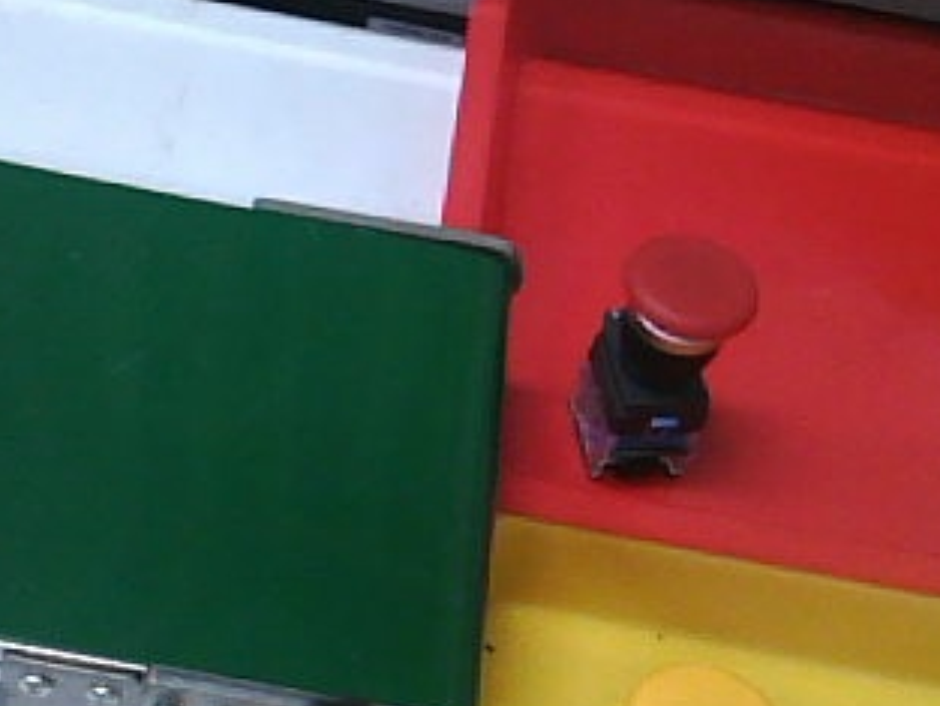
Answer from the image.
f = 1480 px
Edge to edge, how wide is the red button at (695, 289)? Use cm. 3.5 centimetres.
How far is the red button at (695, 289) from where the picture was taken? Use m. 0.410 metres.
